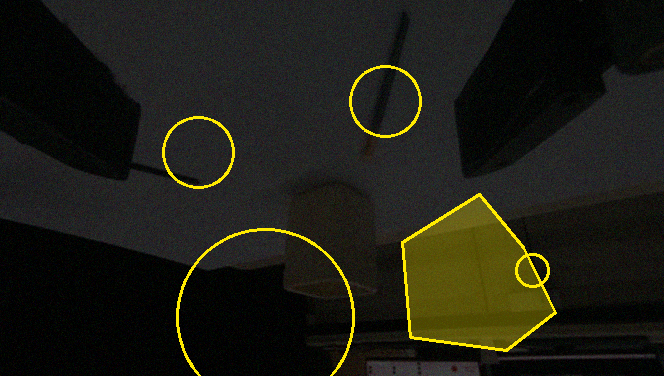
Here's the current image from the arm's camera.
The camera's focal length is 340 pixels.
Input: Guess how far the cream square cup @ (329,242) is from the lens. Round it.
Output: 0.34m.
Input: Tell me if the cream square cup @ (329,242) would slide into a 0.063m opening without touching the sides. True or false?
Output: False.
